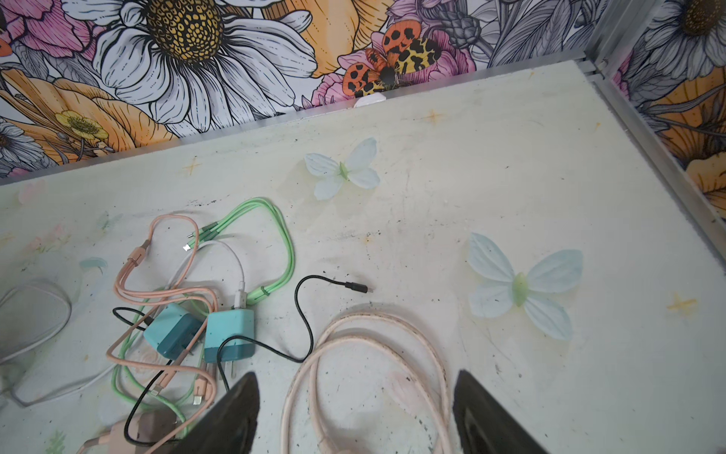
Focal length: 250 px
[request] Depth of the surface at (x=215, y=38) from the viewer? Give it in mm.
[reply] That's 344 mm.
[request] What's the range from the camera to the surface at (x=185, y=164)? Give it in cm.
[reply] That's 41.1 cm.
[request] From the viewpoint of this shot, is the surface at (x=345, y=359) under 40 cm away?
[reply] yes
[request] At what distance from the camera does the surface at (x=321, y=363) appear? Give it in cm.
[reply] 24.9 cm, roughly.
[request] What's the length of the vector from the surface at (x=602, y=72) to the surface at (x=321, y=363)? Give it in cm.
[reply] It comes to 52.2 cm.
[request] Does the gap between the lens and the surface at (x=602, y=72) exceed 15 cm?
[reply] yes
